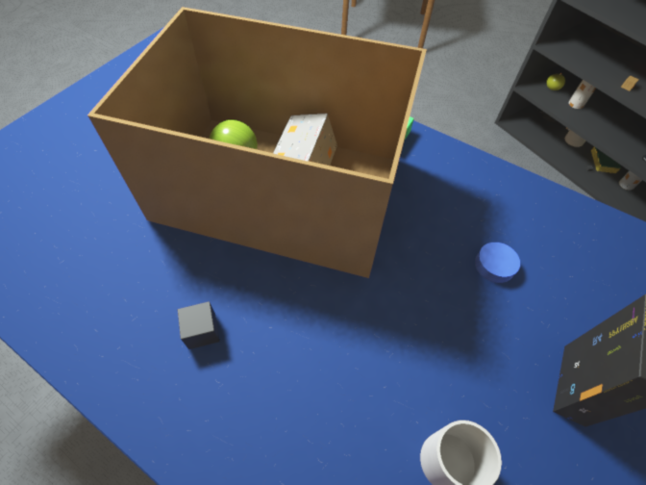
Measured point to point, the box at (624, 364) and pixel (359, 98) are 51cm apart.
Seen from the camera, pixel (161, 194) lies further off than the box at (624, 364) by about 17cm.
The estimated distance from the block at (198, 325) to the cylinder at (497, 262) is 45cm.
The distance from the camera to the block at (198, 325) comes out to 55cm.
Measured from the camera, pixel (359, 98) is 69cm away.
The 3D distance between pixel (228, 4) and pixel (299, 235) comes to 220cm.
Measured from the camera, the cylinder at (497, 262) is 64cm away.
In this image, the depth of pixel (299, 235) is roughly 60cm.
